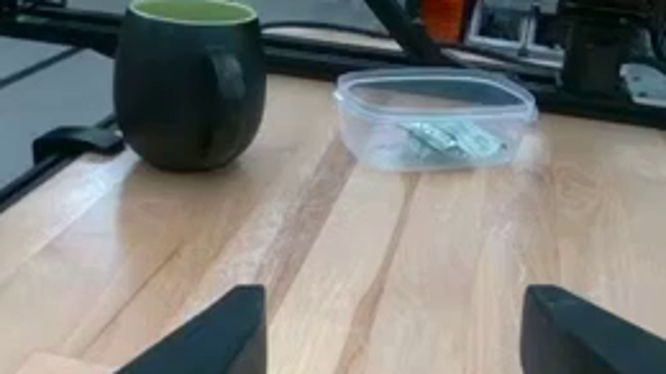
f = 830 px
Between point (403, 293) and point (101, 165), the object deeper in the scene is point (101, 165).
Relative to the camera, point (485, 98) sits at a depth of sixty-eight centimetres.
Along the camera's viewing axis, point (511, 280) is forty-six centimetres out.
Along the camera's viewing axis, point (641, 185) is sixty centimetres out.
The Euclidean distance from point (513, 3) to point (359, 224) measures two hundred thirty-two centimetres.
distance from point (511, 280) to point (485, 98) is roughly twenty-six centimetres
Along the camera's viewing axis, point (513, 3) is two hundred sixty-seven centimetres out.
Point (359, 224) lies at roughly fifty centimetres from the camera.
